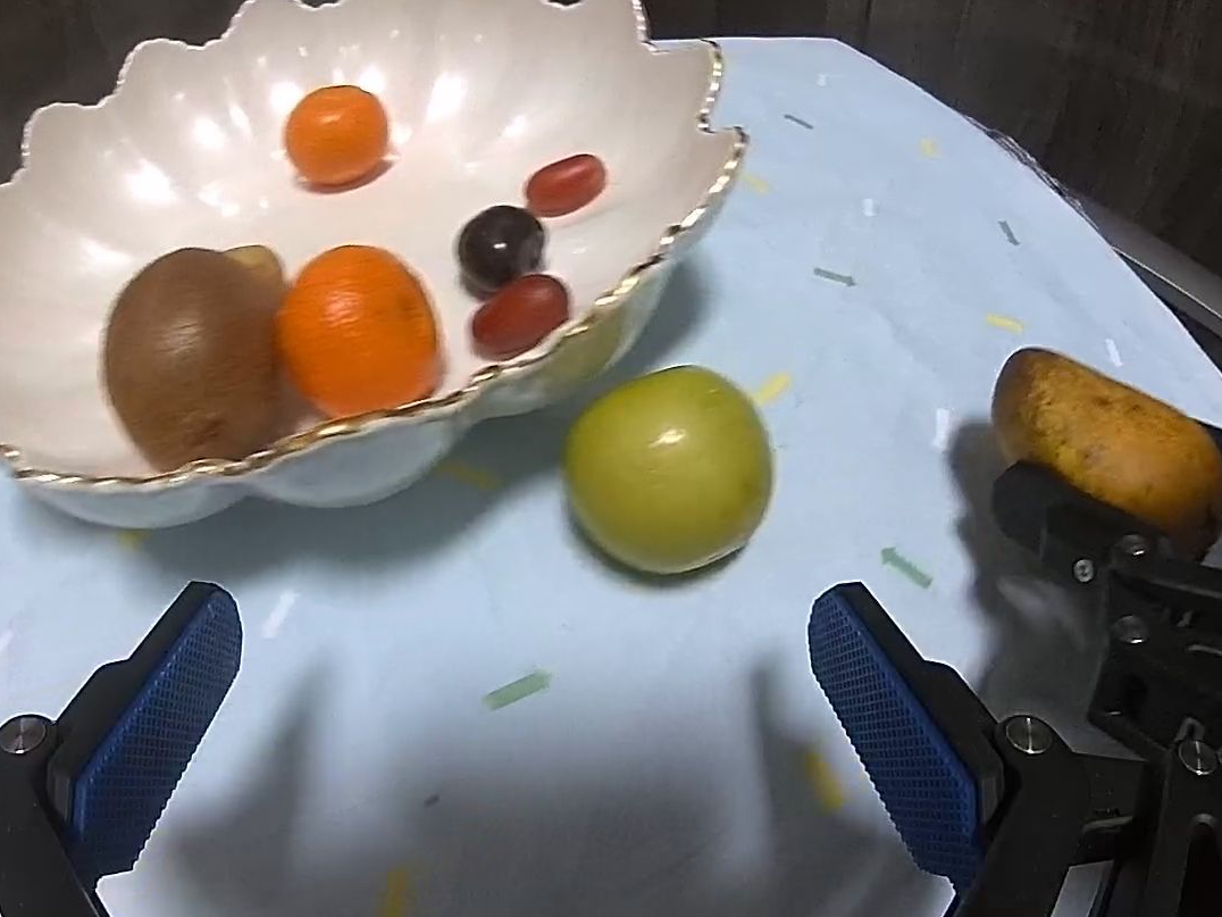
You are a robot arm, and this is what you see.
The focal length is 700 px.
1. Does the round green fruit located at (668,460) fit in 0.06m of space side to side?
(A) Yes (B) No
(A) Yes
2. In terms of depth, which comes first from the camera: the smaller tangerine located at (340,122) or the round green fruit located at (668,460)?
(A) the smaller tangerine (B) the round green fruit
(B) the round green fruit
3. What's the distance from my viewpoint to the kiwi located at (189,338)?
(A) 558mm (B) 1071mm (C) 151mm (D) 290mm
(C) 151mm
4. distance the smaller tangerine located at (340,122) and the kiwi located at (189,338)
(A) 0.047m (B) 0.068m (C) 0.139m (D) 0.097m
(C) 0.139m
